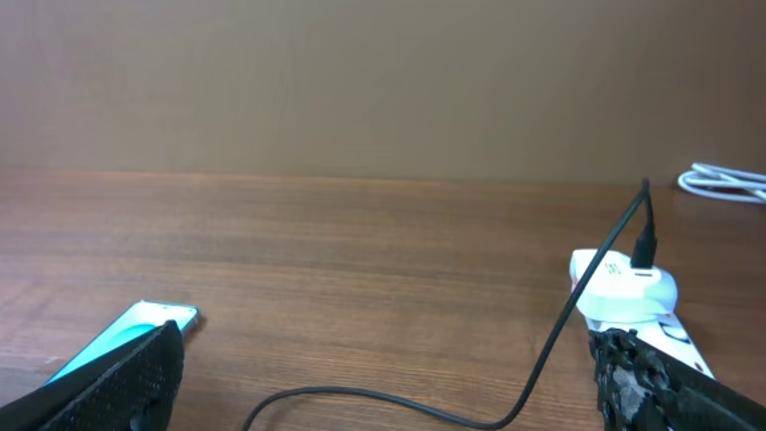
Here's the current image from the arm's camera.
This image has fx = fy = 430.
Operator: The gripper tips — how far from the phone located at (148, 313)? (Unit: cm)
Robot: About 36.2 centimetres from the phone located at (148, 313).
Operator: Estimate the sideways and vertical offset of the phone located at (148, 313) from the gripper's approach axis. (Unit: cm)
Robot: Go 21.5 centimetres left and 18.4 centimetres down.
